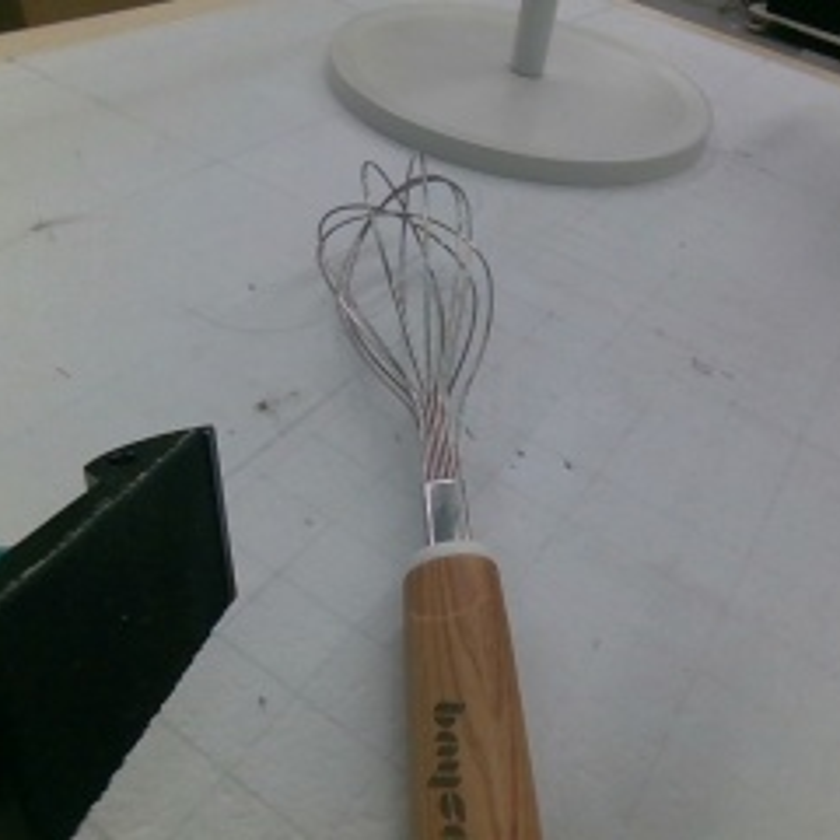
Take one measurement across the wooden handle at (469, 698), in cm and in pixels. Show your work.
Physical span ≈ 2.1 cm
Endpoints: (411, 704), (519, 694)
Span in the image = sqrt((519 - 411)^2 + (704 - 694)^2) = 108 px
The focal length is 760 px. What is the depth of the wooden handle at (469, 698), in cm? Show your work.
Depth = focal length * physical span / span in the image = 760 * 2.1 / 108 = 14.8 cm
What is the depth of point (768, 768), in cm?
16.9
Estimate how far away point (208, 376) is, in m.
0.225
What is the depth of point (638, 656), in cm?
18.3
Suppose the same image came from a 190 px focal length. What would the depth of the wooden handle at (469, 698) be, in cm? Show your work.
Depth = focal length * physical span / span in the image = 190 * 2.1 / 108 = 3.7 cm
